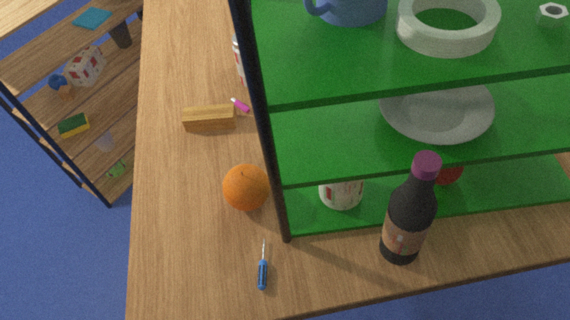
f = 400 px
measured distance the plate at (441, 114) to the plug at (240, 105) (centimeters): 40.7
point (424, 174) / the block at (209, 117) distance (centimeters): 46.6
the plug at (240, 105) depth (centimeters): 81.7
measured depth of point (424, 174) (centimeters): 43.3
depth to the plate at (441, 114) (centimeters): 55.8
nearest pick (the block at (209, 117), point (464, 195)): point (464, 195)
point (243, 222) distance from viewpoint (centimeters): 67.2
